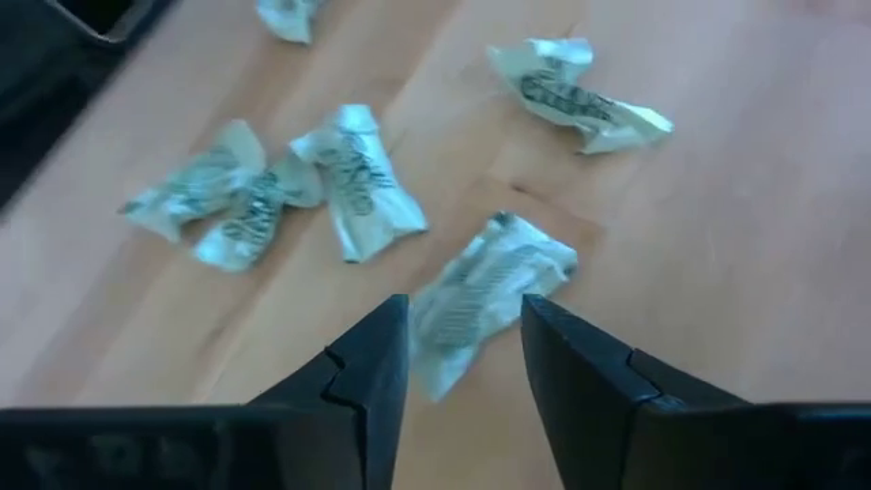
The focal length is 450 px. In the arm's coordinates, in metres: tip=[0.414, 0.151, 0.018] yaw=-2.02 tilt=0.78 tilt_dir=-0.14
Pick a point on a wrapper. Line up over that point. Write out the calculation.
Wrapper: at (515, 263)
Going straight down, the gripper lands at: (485, 328)
Offset right in the picture ≈ 0.009 m
Offset up in the picture ≈ 0.018 m
Picture right, in the arm's axes = (cos(yaw), sin(yaw)) = (cos(-2.02), sin(-2.02)) = (-0.434, -0.901)
Picture up, in the arm's axes = (-sin(yaw), cos(yaw)) = (0.901, -0.434)
Move = offset right × picture right + offset up × picture up = 0.009 × (-0.434, -0.901) + 0.018 × (0.901, -0.434) = (0.012, -0.016) m
Target = tip + move = (0.414, 0.151) + (0.012, -0.016) = (0.426, 0.135) m
Length of the move = √(0.012² + (-0.016)²) = 0.02000 m
Lined up before moving (within 0.02 m)? 0.02000 ≥ 0.02, so no
